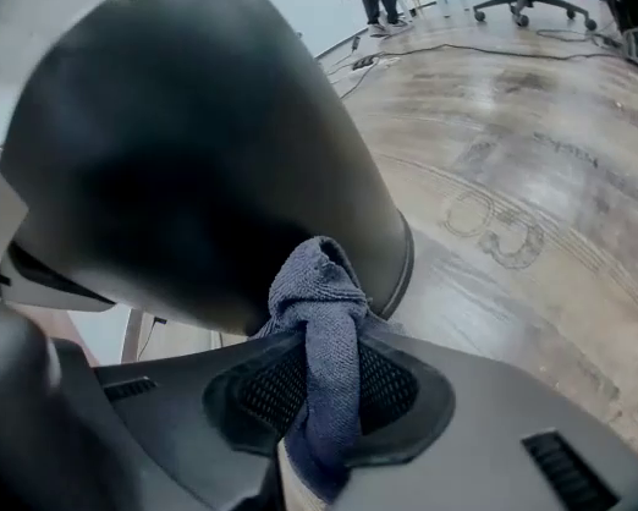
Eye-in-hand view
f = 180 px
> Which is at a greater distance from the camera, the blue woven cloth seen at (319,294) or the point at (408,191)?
the point at (408,191)
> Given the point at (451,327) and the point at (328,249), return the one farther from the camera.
the point at (451,327)
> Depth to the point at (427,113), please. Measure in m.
about 0.264 m
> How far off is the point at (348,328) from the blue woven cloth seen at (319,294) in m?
about 0.023 m
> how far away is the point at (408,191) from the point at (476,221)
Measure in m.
about 0.096 m
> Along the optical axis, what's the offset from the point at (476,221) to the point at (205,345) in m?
about 0.145 m
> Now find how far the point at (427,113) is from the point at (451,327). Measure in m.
about 0.373 m
